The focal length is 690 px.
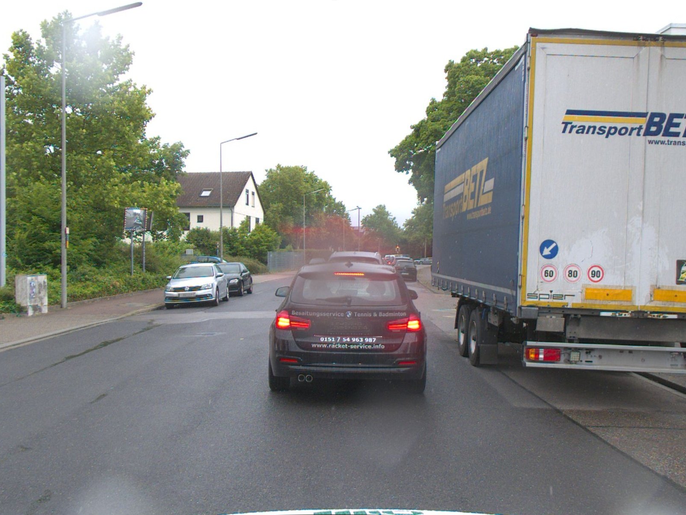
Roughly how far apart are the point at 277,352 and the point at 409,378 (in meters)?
1.36

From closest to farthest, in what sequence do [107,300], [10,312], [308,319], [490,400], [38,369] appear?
1. [308,319]
2. [490,400]
3. [38,369]
4. [10,312]
5. [107,300]

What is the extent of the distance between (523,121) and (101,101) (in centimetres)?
2488

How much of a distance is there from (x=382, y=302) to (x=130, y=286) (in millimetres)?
22586

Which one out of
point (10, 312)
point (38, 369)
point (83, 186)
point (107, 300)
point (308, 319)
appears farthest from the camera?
point (83, 186)

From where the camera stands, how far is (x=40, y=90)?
2897cm

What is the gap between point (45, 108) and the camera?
29.7 m

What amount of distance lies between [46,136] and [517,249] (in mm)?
27197

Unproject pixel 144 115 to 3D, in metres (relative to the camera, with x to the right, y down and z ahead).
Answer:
(-8.77, -5.98, 30.40)

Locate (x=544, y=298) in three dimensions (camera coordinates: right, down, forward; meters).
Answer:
(2.11, 0.41, 7.29)

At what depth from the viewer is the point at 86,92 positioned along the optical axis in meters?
28.6

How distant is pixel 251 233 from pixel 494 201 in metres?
67.6

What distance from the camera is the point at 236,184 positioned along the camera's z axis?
2855 inches

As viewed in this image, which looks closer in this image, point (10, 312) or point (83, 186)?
point (10, 312)

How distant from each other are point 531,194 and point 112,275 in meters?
21.5

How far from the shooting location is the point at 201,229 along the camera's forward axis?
203 ft

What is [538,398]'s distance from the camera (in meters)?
7.56

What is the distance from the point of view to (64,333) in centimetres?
1514

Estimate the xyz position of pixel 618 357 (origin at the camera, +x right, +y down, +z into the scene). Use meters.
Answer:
(2.94, 1.02, 7.44)

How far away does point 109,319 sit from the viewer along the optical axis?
18.8m

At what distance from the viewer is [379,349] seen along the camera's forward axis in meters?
6.98

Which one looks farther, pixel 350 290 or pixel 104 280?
pixel 104 280

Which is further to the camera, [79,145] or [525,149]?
[79,145]
